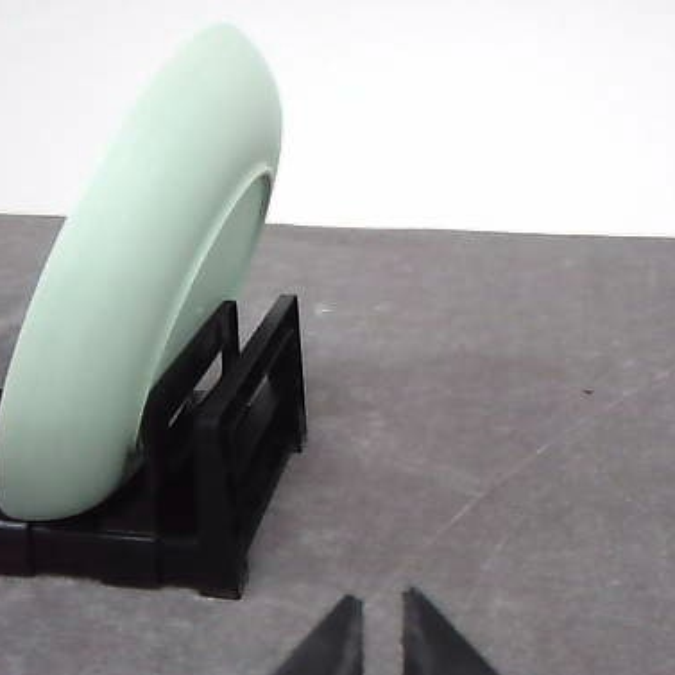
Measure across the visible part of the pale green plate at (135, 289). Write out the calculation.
Real span ≈ 17.6 cm
Edge pixels: (0, 510), (266, 64)
Span in the image = √((266 - 0)² + (510 - 64)²) = 519 px
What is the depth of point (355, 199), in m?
0.709
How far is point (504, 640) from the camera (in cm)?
29.1
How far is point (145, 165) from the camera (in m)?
0.228
